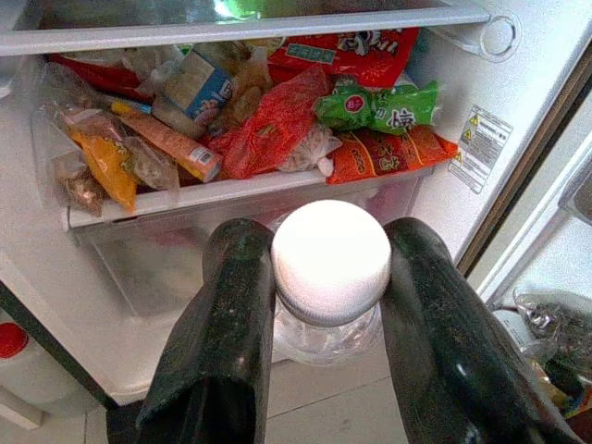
Q: Ranking the surface at (367, 48) and the surface at (34, 183) by distance from the camera, which comes out farther?
A: the surface at (367, 48)
Q: Estimate depth: the surface at (429, 402).
A: 6.4cm
Q: Which of the surface at (100, 145) and the surface at (428, 297) is at the greater distance from the camera?
A: the surface at (100, 145)
